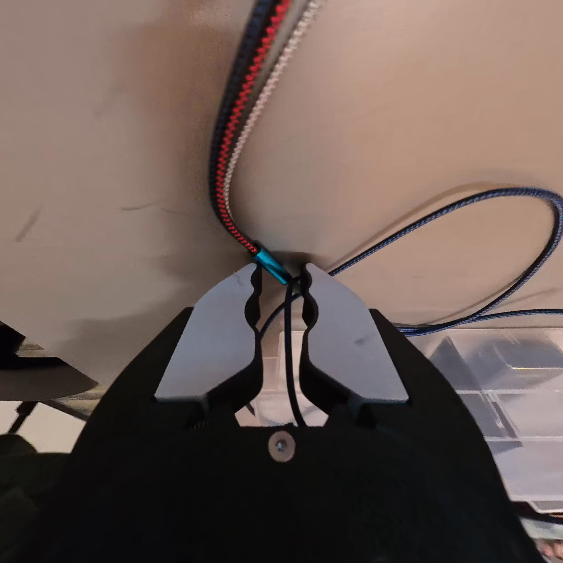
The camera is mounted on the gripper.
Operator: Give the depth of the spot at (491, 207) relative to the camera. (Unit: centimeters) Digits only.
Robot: 11.7
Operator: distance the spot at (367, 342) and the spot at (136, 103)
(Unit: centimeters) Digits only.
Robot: 12.1
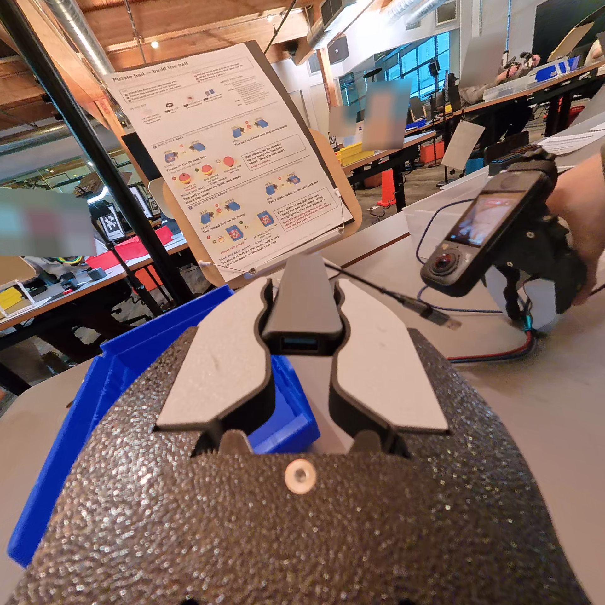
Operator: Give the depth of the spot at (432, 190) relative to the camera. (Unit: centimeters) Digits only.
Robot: 338.3
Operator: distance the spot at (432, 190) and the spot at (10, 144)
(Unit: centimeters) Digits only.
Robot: 740.8
